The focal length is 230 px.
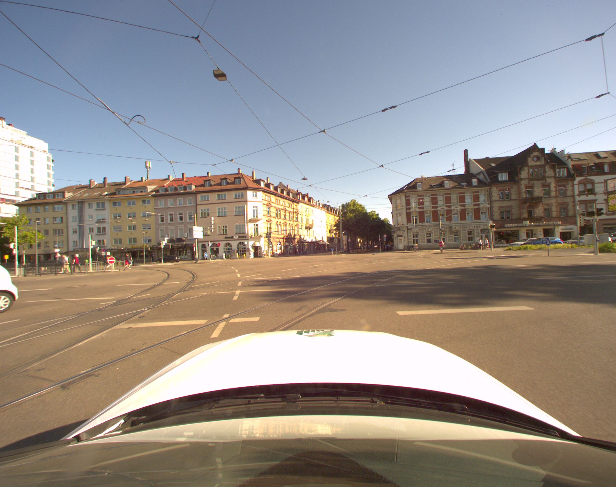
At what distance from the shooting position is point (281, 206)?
188 feet

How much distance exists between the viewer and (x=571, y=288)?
21.4ft

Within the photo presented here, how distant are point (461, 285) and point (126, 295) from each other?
11.9 m

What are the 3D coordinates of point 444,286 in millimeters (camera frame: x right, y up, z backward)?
(4317, -1443, -7530)

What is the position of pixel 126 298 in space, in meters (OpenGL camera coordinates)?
(-6.48, -1.92, -8.05)

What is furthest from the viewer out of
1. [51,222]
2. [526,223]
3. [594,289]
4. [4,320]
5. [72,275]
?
[51,222]

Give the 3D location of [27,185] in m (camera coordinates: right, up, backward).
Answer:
(-91.39, 17.87, -74.04)

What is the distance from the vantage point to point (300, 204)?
2640 inches

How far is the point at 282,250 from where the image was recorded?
56547 millimetres

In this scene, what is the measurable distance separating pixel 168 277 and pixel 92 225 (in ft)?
180

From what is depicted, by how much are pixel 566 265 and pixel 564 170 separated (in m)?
47.5

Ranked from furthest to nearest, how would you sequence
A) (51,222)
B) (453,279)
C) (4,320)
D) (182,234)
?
(51,222) → (182,234) → (453,279) → (4,320)

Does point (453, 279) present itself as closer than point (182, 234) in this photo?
Yes

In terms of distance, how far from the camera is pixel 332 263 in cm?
1868

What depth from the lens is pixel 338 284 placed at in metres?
8.48

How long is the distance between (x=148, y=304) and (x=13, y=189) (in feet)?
358

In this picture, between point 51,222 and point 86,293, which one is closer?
point 86,293

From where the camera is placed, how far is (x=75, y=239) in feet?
170

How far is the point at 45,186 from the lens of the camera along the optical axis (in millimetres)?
78433

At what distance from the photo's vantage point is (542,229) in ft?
135

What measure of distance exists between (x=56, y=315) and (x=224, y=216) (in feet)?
146

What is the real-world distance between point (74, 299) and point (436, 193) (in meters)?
49.1

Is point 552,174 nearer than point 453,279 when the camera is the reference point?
No
